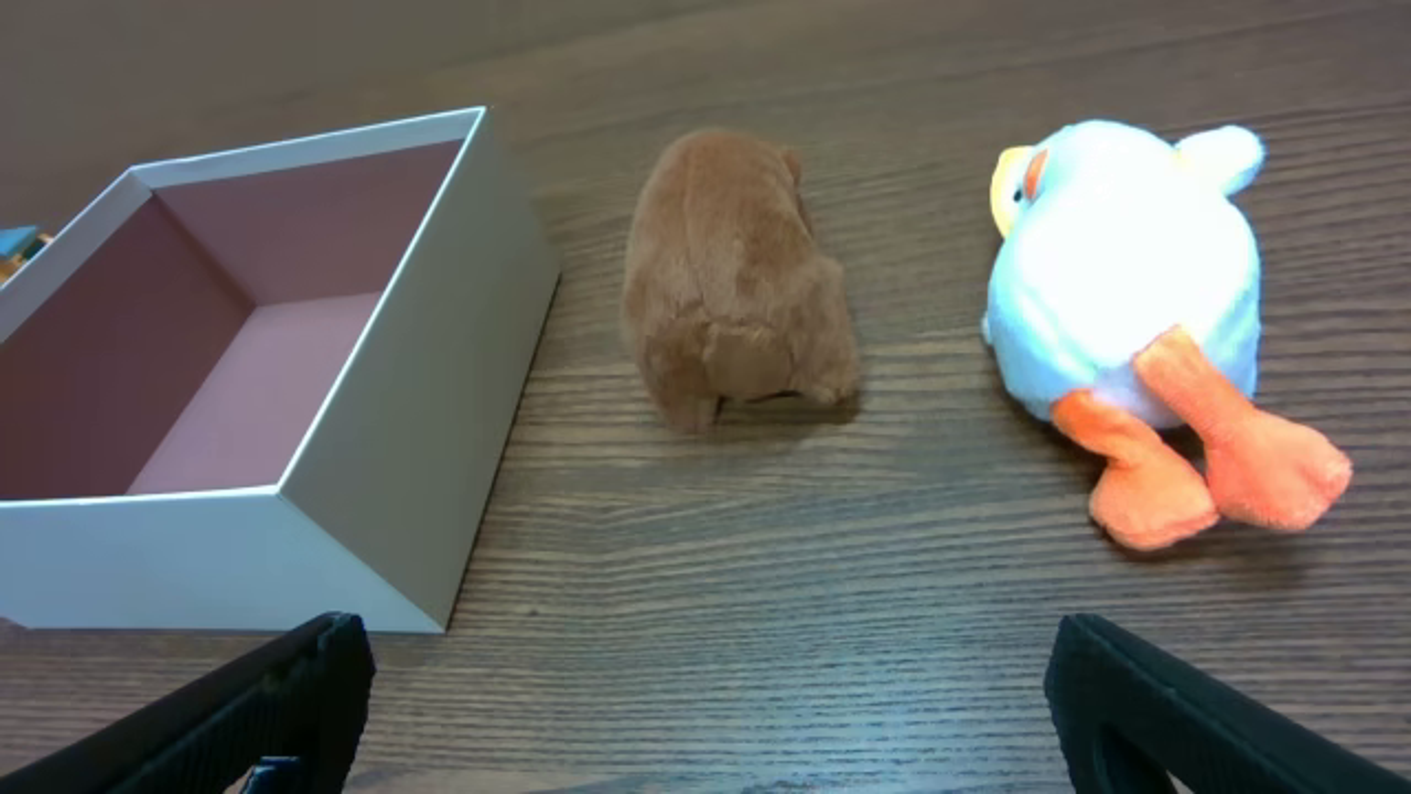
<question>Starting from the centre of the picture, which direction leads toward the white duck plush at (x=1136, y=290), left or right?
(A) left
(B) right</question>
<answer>(B)</answer>
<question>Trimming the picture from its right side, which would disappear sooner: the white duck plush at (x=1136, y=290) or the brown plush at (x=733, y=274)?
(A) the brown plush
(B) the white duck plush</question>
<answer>(B)</answer>
